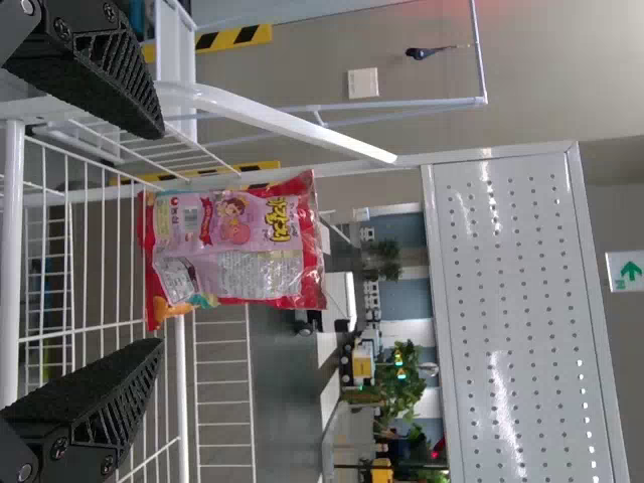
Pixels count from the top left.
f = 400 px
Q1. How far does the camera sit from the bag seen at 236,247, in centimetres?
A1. 45.7

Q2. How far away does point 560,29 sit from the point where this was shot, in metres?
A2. 1.457

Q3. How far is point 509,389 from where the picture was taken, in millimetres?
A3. 463

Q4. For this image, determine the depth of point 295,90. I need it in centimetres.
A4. 161.3

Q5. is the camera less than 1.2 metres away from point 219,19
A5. No.

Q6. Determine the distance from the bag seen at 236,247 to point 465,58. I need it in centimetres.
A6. 141.4

